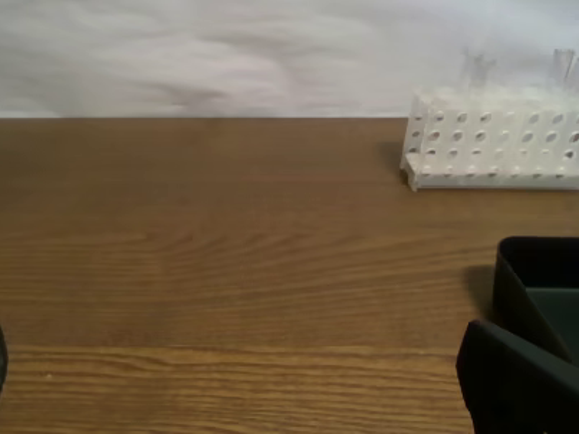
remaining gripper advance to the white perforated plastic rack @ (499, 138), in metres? 0.354
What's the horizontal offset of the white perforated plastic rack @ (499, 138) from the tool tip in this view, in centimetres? 23.4 right
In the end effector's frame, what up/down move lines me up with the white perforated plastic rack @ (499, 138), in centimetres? 9.0 down
